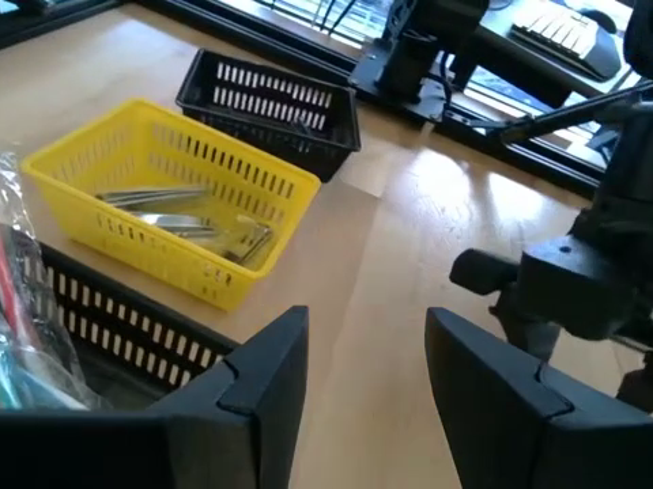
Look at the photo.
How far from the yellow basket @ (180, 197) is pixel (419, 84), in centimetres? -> 35.9 centimetres
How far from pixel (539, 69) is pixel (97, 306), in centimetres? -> 77.2 centimetres
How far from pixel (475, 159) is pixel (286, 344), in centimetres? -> 52.7 centimetres
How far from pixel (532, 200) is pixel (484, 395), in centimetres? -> 50.9 centimetres
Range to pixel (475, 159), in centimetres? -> 55.5 centimetres
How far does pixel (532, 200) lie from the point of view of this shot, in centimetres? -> 52.5 centimetres
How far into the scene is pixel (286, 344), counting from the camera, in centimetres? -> 8.2 centimetres
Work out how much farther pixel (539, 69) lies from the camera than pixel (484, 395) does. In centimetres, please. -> 66.4 centimetres
